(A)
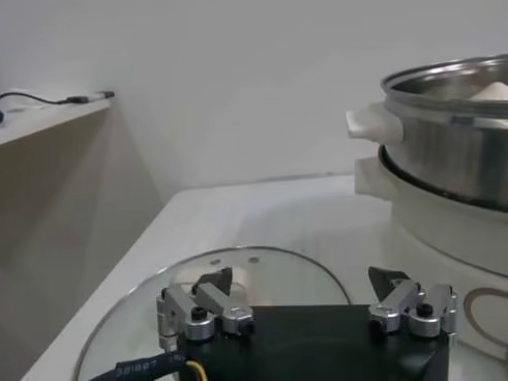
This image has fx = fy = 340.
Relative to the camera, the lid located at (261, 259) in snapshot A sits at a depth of 45 cm.
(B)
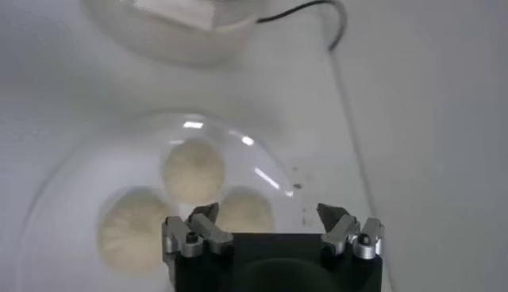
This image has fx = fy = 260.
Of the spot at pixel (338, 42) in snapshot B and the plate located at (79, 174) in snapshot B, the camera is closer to the plate located at (79, 174) in snapshot B.
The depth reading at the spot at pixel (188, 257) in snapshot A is 50 cm.
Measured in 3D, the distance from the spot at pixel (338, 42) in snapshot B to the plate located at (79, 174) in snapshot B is 48 cm.
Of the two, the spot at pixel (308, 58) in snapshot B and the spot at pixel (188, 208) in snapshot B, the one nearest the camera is the spot at pixel (188, 208) in snapshot B.
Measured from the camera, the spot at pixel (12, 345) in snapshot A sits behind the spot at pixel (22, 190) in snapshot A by 22 cm.
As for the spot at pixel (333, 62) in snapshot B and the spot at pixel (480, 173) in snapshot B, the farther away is the spot at pixel (333, 62) in snapshot B.
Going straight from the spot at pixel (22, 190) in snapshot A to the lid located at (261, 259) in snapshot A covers 63 cm.
